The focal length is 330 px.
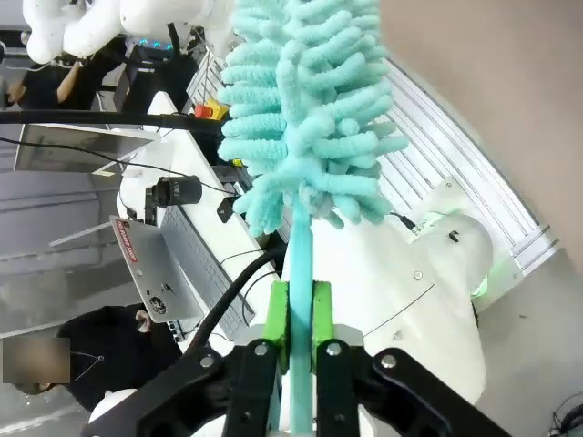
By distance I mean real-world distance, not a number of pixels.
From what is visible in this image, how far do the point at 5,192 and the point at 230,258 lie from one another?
3087 millimetres

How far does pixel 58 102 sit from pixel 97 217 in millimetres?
1324

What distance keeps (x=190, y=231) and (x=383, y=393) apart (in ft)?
2.874

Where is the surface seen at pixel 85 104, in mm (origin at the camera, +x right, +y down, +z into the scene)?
(-1664, -977, 2173)

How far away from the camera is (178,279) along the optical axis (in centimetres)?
94.4

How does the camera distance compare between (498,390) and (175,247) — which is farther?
(498,390)

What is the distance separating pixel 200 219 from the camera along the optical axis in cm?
89.1

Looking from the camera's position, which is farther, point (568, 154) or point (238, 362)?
point (568, 154)

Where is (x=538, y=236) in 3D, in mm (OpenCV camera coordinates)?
(433, 19, 464)

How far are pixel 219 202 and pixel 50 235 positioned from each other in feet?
8.538

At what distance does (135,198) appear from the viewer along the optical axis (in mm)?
1145

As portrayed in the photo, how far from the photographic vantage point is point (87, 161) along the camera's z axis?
933mm

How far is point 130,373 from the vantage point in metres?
1.154

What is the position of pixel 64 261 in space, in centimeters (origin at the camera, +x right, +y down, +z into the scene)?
(-196.0, 31.5, 236.6)

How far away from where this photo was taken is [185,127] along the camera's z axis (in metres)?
0.508

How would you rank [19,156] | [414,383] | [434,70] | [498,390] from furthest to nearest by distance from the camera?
[498,390]
[19,156]
[434,70]
[414,383]

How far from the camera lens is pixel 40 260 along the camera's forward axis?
2.222 metres

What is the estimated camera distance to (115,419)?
7.2 centimetres

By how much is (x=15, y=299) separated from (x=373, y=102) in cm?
282.3

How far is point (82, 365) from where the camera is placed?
1070 mm

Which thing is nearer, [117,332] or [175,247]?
[175,247]

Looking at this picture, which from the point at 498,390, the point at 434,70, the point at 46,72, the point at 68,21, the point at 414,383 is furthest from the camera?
the point at 46,72

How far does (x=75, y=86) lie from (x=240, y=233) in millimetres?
2197
